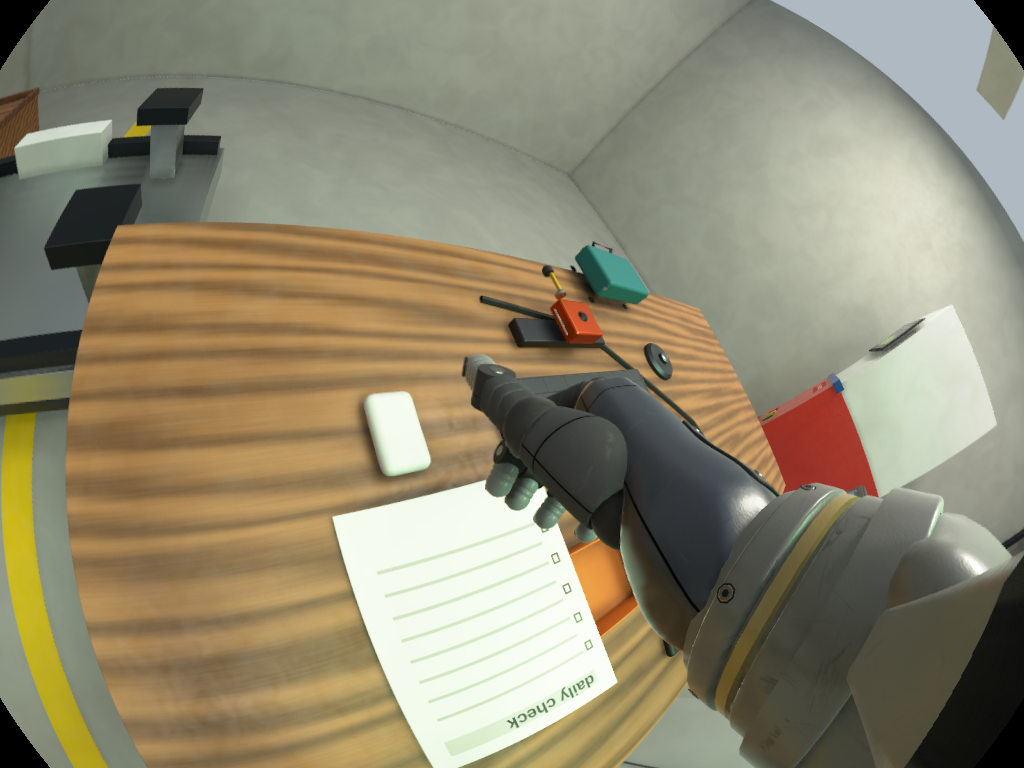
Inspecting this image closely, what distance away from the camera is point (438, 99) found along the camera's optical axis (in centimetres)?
281.0

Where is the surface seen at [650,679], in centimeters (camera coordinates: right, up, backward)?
(23.7, -50.5, -44.2)

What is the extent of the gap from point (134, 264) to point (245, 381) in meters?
0.27

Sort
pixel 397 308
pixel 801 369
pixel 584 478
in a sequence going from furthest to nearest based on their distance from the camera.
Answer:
pixel 801 369
pixel 397 308
pixel 584 478

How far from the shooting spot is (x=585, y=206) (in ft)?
13.37

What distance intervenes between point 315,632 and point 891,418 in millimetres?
2680

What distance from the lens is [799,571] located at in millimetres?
42

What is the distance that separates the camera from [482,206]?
253.4cm

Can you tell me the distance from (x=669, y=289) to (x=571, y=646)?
3.89 metres

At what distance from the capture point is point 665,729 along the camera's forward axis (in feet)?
2.80

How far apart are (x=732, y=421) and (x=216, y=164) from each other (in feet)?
6.96

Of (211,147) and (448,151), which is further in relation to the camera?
(448,151)

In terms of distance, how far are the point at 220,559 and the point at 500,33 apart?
404.1 cm

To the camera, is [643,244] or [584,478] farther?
[643,244]

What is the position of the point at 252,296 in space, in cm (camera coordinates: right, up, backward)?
(-34.8, 11.7, -39.0)

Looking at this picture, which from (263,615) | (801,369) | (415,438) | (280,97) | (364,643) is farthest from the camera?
(801,369)

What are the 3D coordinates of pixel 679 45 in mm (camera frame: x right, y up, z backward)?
(2008, 4059, -2640)

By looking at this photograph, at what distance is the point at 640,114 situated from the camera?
136.78 inches

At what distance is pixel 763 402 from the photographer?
2930 mm

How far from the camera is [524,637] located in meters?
0.35

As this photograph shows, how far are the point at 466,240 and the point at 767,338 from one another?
9.397 feet

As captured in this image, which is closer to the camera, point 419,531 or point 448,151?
point 419,531

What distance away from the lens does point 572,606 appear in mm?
388
